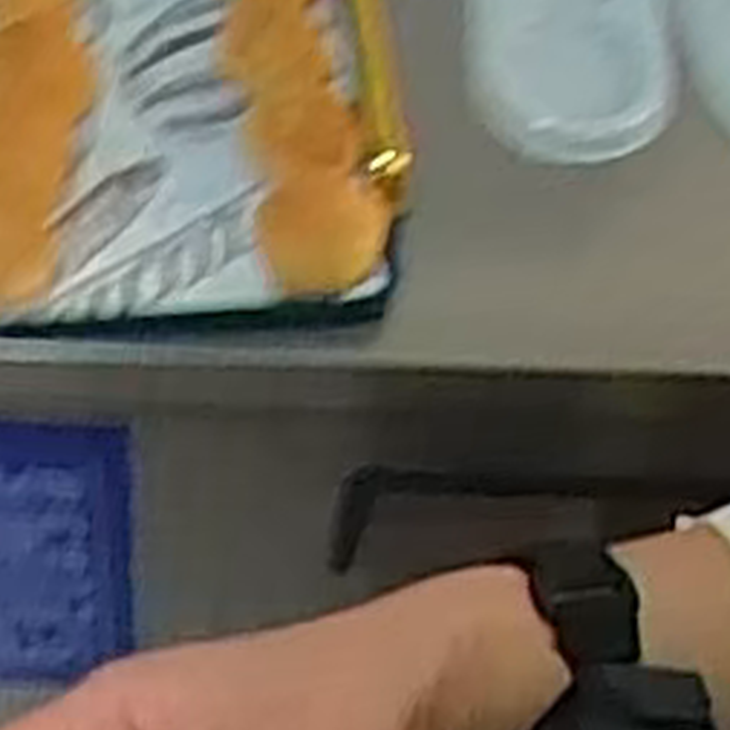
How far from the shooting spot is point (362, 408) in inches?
29.22

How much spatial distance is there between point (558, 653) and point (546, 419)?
1.059ft

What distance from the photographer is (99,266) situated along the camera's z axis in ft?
2.350

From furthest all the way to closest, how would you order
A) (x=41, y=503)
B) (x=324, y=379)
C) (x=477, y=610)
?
(x=41, y=503) → (x=324, y=379) → (x=477, y=610)

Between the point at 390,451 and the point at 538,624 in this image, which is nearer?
the point at 538,624

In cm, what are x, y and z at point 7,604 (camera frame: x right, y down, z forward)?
(-18.6, 12.4, 90.3)

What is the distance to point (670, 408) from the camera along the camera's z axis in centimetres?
75.4

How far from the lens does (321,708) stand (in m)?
0.389

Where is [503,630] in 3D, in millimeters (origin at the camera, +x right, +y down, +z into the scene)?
(34, 65, 433)

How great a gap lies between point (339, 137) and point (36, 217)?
12.8 cm

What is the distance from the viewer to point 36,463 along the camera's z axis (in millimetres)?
788

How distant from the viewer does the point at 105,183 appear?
0.738 m

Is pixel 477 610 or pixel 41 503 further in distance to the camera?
pixel 41 503

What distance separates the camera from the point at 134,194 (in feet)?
2.416

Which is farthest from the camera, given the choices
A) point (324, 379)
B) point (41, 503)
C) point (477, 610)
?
point (41, 503)

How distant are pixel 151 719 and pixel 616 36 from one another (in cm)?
51.1

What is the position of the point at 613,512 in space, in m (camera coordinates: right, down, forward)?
(0.116, 0.069, 0.838)

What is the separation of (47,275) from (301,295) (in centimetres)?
10.2

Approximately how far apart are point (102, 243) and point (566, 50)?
235 millimetres

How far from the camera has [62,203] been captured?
0.730 m

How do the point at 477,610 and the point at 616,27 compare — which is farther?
the point at 616,27

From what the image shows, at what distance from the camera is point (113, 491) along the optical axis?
32.16 inches

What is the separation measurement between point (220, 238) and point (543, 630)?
0.331 m
